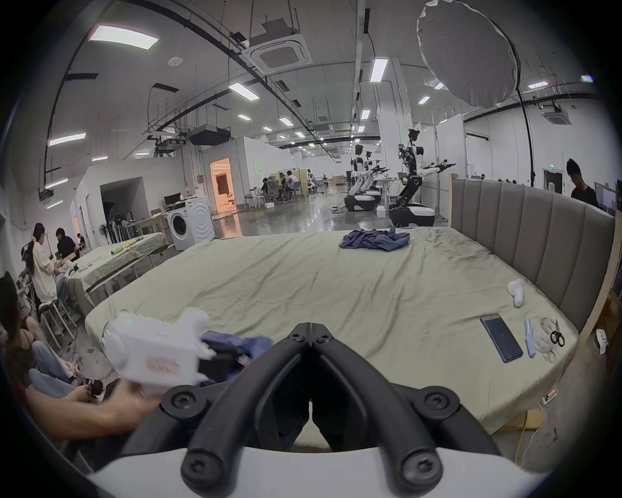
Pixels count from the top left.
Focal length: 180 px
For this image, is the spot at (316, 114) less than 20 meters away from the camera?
Yes

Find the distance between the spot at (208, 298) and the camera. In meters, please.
0.58

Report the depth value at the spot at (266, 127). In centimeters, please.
716

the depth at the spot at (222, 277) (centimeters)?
73

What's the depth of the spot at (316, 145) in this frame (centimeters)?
725

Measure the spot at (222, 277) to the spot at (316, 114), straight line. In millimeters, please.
9210

